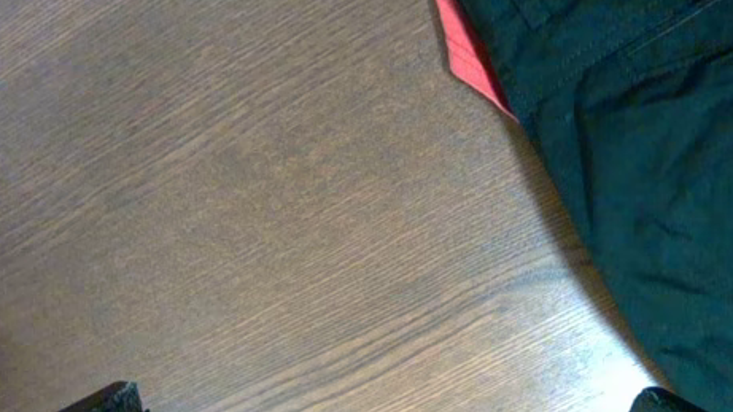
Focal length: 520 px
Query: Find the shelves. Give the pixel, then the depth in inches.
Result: No shelves in view, so I can't say.
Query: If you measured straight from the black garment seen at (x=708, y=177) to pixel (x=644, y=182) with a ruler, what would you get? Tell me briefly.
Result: The distance of the black garment seen at (x=708, y=177) from pixel (x=644, y=182) is about 1.2 inches.
